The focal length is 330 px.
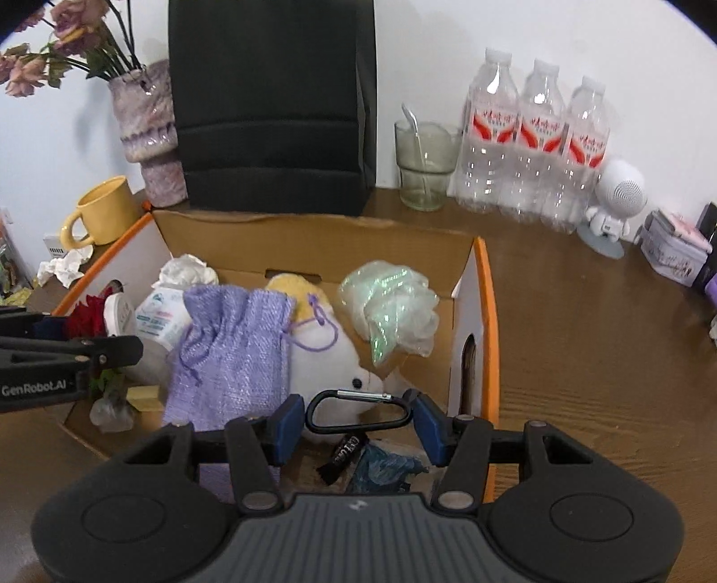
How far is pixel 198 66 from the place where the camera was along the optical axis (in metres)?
0.276

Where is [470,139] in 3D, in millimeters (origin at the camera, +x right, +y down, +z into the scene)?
(134, -222, 344)

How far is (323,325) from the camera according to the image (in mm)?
201

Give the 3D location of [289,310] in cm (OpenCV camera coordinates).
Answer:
(-4.2, -0.8, 19.3)

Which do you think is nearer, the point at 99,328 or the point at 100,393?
the point at 99,328

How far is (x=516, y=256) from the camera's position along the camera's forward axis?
351 millimetres

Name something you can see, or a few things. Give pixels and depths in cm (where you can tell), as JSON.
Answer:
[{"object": "white plush toy", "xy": [326, 359], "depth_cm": 19.4}, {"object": "woven lilac drawstring pouch", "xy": [233, 349], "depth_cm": 18.2}, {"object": "crinkly greenish mesh puff", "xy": [390, 304]}, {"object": "black carabiner", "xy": [359, 410], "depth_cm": 19.5}, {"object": "wooden tabletop", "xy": [583, 341], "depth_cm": 26.5}]

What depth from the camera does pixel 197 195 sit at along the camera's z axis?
408 millimetres

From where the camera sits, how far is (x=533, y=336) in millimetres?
270

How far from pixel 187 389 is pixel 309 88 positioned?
31.0 cm

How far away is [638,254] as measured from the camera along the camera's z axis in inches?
14.85

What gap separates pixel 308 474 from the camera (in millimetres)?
192

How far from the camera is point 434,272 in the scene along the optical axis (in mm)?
277

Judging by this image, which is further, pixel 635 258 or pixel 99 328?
pixel 635 258

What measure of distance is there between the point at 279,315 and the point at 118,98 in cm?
44.6

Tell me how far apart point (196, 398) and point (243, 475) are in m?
0.150

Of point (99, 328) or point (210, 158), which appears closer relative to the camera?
point (99, 328)

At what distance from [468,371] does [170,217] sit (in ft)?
1.030
